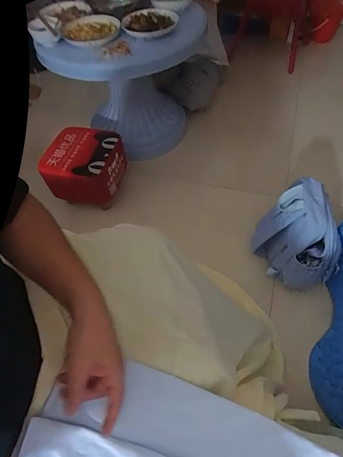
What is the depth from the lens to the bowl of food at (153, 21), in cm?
103.5
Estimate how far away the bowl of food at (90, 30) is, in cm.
105.4
